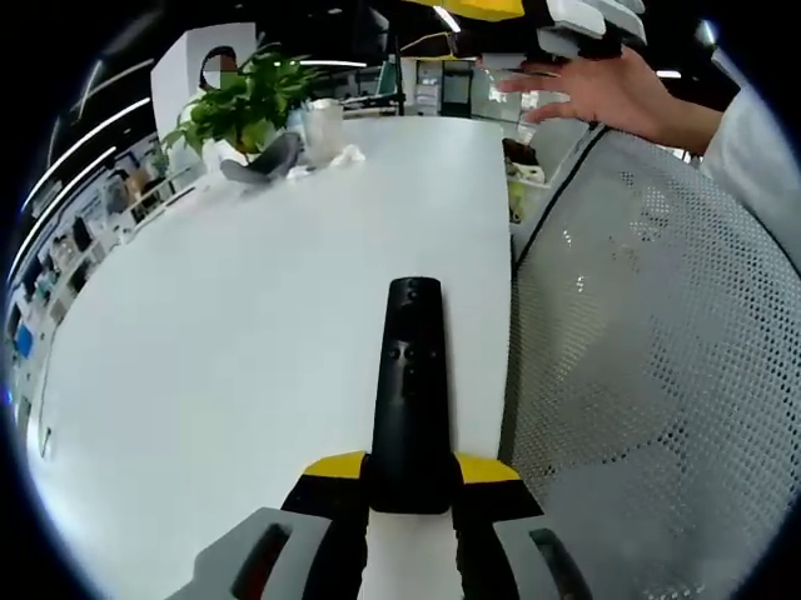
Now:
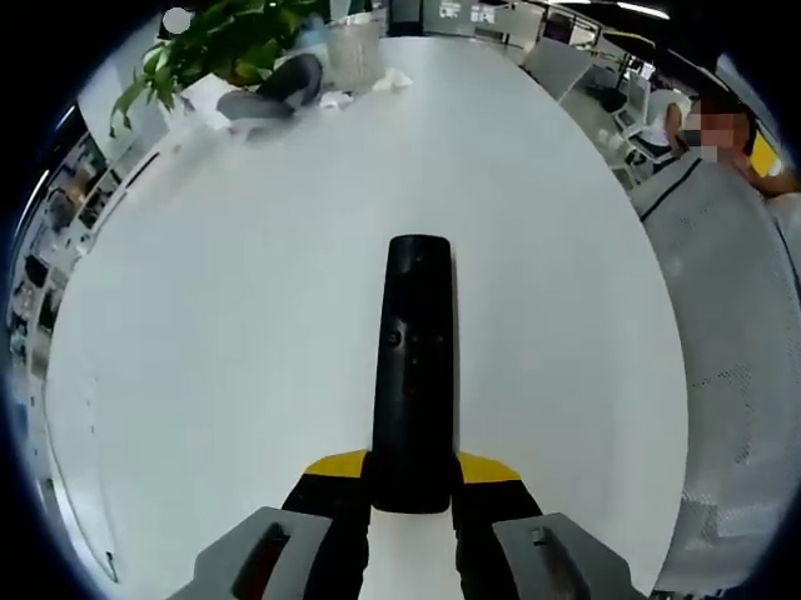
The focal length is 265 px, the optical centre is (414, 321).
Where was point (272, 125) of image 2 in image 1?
[258, 188]
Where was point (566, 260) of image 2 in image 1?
[349, 279]
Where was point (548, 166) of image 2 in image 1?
[410, 213]
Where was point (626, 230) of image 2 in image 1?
[468, 256]
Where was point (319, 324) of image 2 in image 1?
[195, 302]
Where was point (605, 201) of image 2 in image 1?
[458, 234]
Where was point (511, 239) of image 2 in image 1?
[313, 265]
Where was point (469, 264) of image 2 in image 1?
[273, 279]
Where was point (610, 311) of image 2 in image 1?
[369, 320]
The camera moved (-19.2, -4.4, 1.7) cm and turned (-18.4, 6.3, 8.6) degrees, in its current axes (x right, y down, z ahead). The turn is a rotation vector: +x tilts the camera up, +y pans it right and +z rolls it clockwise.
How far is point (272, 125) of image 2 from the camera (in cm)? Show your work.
Match in image 1: (258, 188)
Lens distortion: too large to triangulate
Estimated depth ≈ 24.9 cm
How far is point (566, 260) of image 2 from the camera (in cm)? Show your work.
Match in image 1: (349, 279)
Lens distortion: too large to triangulate
Estimated depth ≈ 16.4 cm
